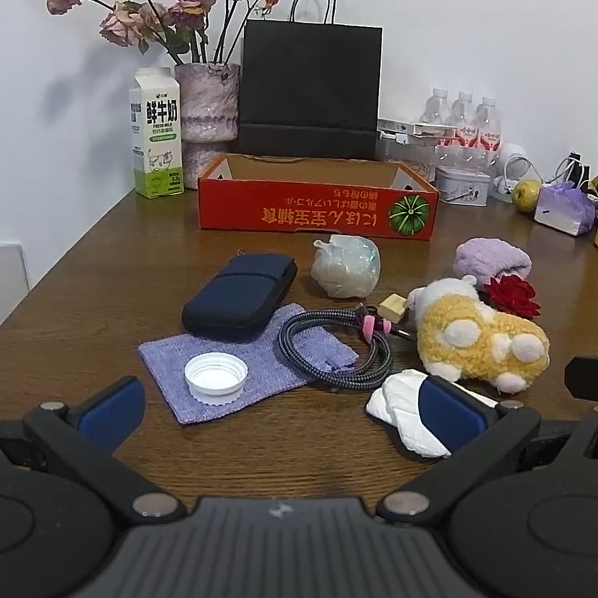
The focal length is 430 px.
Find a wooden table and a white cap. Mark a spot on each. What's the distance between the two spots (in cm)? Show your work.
Wooden table: pixel (112, 282), depth: about 42.8 cm
White cap: pixel (216, 377), depth: about 26.9 cm
Difference in the image plane: about 14.8 cm
Depth difference = 42.8 - 26.9 = 15.9 cm
Straight-line distance = sqrt(difference in the image plane^2 + depth difference^2) = sqrt(14.8^2 + 15.9^2) = 21.7 cm
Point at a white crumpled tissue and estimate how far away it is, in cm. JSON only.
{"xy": [400, 409], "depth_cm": 25.0}
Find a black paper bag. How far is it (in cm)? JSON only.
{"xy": [311, 89], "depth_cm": 72.5}
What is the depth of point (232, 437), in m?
0.245
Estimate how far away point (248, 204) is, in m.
0.562
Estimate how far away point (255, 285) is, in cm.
36.6
